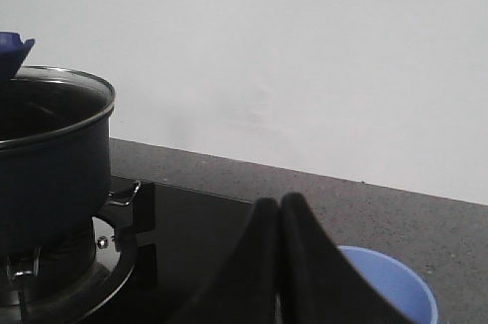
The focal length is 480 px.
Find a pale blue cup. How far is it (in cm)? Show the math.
Pixel: (397, 293)
Edges: (358, 247), (439, 321)
Apparent size = √((439 - 358)² + (321 - 247)²) = 110 px
Actual size ≈ 6.5 cm
Depth = focal length · actual size / apparent size = 480 · 6.5 / 110 = 28.4 cm
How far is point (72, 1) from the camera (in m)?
0.624
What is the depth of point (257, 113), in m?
0.607
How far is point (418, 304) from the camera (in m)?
0.262
